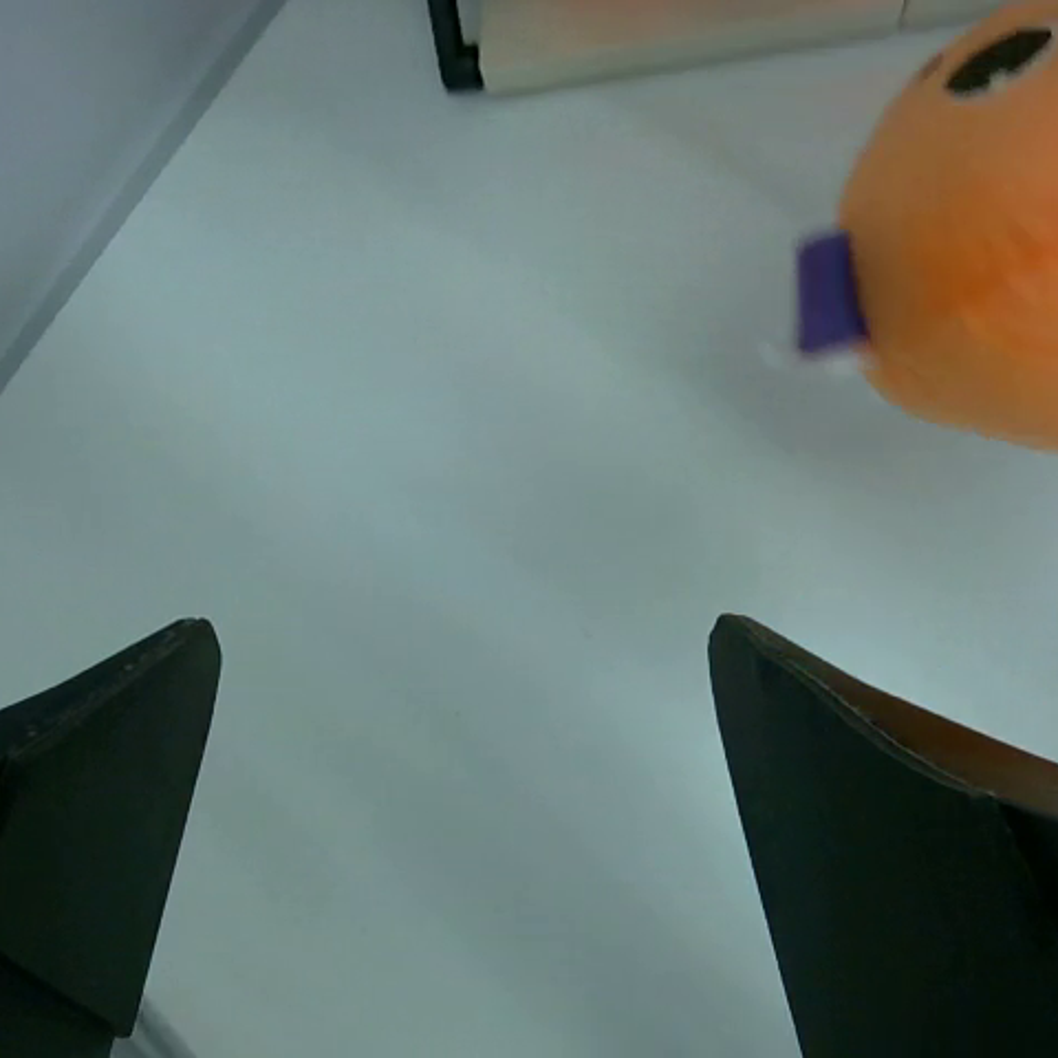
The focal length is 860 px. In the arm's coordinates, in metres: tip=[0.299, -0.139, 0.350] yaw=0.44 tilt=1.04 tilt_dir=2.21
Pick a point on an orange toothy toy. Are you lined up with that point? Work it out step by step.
Orange toothy toy: at (984, 265)
Where the gripper would land if it went straight down: (666, 649)
Error right in the picture ≈ 0.099 m
Error up in the picture ≈ 0.081 m
Picture right, in the arm's axes = (cos(yaw), sin(yaw)) = (cos(0.44), sin(0.44)) = (0.905, 0.426)
Picture up, in the arm's axes = (-sin(yaw), cos(yaw)) = (-0.426, 0.905)
Move = error right * picture right + error up * picture up = 0.099 * (0.905, 0.426) + 0.081 * (-0.426, 0.905) = (0.055, 0.115) m
New position = tip + move = (0.299, -0.139) + (0.055, 0.115) = (0.354, -0.024) m
Length of the move = sqrt(0.055^2 + 0.115^2) = 0.127 m
Lined up (within 0.02 m)? 0.127 >= 0.02, so no
